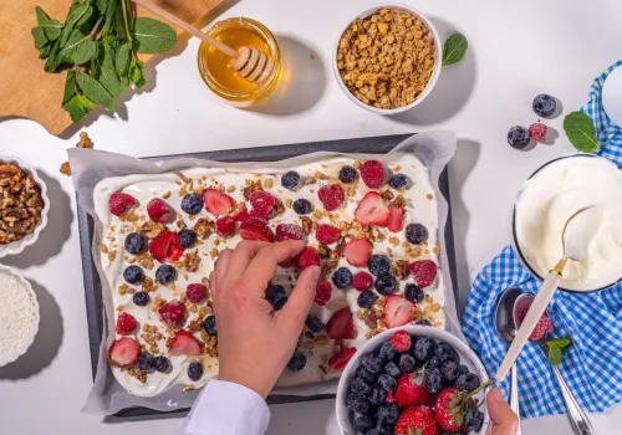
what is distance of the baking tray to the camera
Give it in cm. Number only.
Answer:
91.5
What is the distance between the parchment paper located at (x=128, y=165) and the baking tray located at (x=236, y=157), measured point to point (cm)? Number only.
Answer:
8.7
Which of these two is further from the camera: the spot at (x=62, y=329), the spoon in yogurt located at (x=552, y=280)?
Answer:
spot at (x=62, y=329)
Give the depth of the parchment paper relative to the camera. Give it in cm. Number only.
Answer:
91.2
